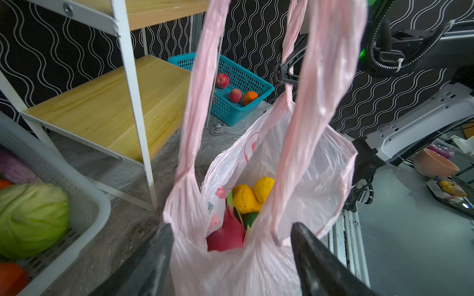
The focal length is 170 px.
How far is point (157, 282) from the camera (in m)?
0.080
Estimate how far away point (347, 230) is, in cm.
43.6
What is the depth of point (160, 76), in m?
0.401
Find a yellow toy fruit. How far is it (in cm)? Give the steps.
Location: (246, 202)
Edges: (235, 207), (254, 194)
Span in pixels = sqrt((254 - 235)^2 + (207 - 194)^2) = 23 px
True span: about 4.6 cm
Depth = focal length * true span / span in pixels = 170 * 4.6 / 23 = 34.0 cm
